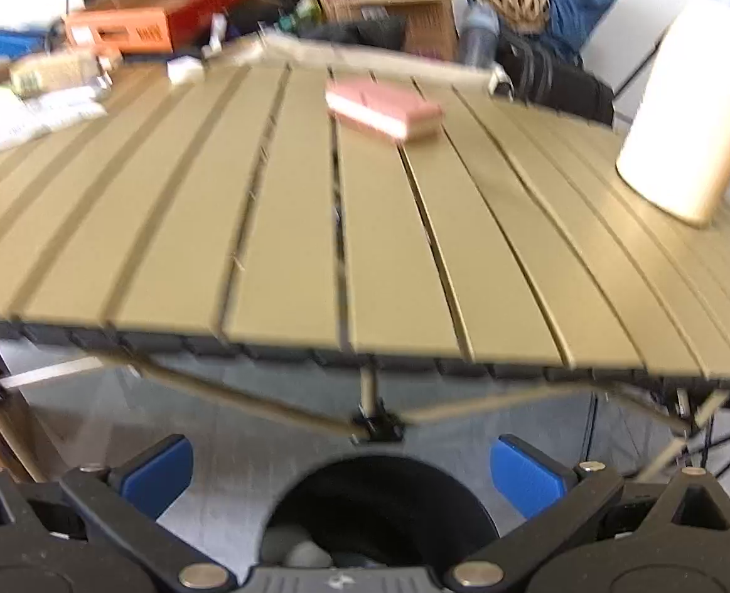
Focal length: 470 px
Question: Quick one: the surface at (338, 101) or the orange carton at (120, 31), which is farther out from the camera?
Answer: The orange carton at (120, 31).

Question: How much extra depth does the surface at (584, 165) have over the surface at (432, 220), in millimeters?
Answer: 166 mm.

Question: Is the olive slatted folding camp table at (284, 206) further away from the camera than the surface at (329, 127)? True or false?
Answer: False.

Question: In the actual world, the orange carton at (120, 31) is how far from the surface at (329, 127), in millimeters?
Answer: 464 mm.

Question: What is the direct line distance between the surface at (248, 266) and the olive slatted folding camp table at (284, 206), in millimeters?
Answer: 70 mm.

